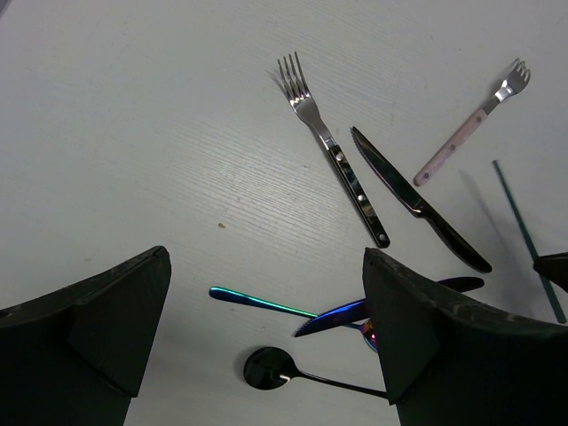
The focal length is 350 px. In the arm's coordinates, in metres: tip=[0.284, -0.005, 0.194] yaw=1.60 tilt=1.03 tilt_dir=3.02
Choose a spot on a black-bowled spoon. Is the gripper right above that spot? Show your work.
Black-bowled spoon: at (269, 368)
Where the gripper would land: (226, 257)
Gap right in the picture ~ 0.039 m
Gap up in the picture ~ -0.100 m
Picture right, in the arm's axes = (cos(yaw), sin(yaw)) = (cos(1.60), sin(1.60)) = (-0.029, 1.000)
Picture up, in the arm's axes = (-sin(yaw), cos(yaw)) = (-1.000, -0.029)
Move = gap right * picture right + gap up * picture up = 0.039 * (-0.029, 1.000) + (-0.100) * (-1.000, -0.029) = (0.099, 0.042) m
Goal = tip + move = (0.284, -0.005) + (0.099, 0.042) = (0.383, 0.037) m
Length of the move = sqrt(0.099**2 + 0.042**2) = 0.108 m
Lined up (within 0.02 m)? 0.108 >= 0.02, so no
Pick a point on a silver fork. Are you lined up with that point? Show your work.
Silver fork: at (303, 102)
Where the gripper would land: (226, 257)
Gap right in the picture ~ 0.074 m
Gap up in the picture ~ 0.156 m
Picture right, in the arm's axes = (cos(yaw), sin(yaw)) = (cos(1.60), sin(1.60)) = (-0.029, 1.000)
Picture up, in the arm's axes = (-sin(yaw), cos(yaw)) = (-1.000, -0.029)
Move = gap right * picture right + gap up * picture up = 0.074 * (-0.029, 1.000) + 0.156 * (-1.000, -0.029) = (-0.158, 0.069) m
Goal = tip + move = (0.284, -0.005) + (-0.158, 0.069) = (0.126, 0.064) m
Length of the move = sqrt((-0.158)**2 + 0.069**2) = 0.172 m
Lined up (within 0.02 m)? 0.172 >= 0.02, so no
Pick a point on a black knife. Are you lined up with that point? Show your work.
Black knife: at (383, 169)
Where the gripper would land: (226, 257)
Gap right in the picture ~ 0.160 m
Gap up in the picture ~ 0.091 m
Picture right, in the arm's axes = (cos(yaw), sin(yaw)) = (cos(1.60), sin(1.60)) = (-0.029, 1.000)
Picture up, in the arm's axes = (-sin(yaw), cos(yaw)) = (-1.000, -0.029)
Move = gap right * picture right + gap up * picture up = 0.160 * (-0.029, 1.000) + 0.091 * (-1.000, -0.029) = (-0.096, 0.157) m
Goal = tip + move = (0.284, -0.005) + (-0.096, 0.157) = (0.188, 0.152) m
Length of the move = sqrt((-0.096)**2 + 0.157**2) = 0.184 m
Lined up (within 0.02 m)? 0.184 >= 0.02, so no
